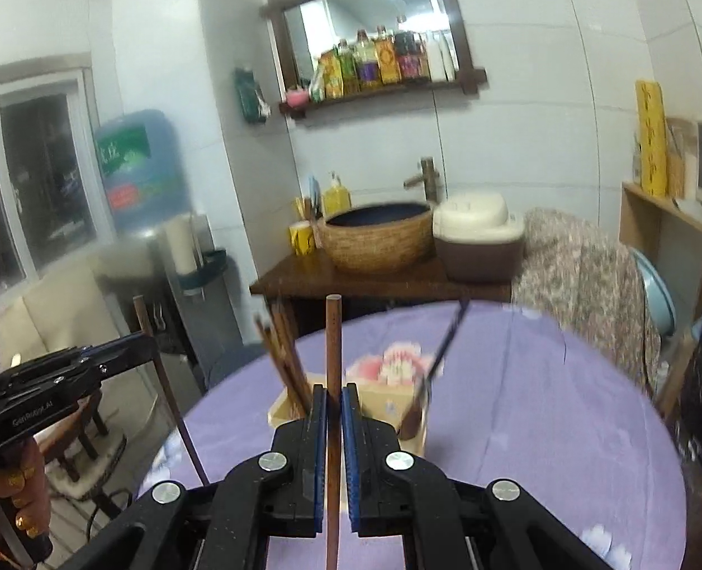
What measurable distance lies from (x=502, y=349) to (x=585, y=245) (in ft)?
1.27

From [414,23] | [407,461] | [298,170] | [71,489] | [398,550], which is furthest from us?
[298,170]

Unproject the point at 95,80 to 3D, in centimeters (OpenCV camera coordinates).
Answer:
(-97.2, -82.7, 88.0)

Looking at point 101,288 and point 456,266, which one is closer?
point 456,266

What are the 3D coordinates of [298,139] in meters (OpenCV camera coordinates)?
(-0.208, -0.596, 1.301)

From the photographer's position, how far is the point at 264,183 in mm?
1162

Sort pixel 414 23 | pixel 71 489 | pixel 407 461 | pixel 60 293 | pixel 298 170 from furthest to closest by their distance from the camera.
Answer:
pixel 298 170 → pixel 414 23 → pixel 60 293 → pixel 71 489 → pixel 407 461

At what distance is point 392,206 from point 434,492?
47.09 inches

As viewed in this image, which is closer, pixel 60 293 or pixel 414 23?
pixel 60 293

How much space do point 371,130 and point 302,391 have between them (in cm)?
110.1

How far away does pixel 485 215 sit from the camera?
745 mm

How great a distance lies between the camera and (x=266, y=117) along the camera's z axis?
1.06m

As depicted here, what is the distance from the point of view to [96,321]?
3.225 ft

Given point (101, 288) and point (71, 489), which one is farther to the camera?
point (101, 288)

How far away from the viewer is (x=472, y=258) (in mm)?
783

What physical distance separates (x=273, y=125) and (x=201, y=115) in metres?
0.32

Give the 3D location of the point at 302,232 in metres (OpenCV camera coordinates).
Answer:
(-0.179, -0.198, 1.272)

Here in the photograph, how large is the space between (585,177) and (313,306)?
1112mm

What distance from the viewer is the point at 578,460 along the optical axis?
12.68 inches

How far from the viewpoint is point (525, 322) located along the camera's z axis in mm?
599

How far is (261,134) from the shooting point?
3.726ft

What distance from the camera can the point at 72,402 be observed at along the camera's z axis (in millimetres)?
123

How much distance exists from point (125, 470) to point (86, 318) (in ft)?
1.98
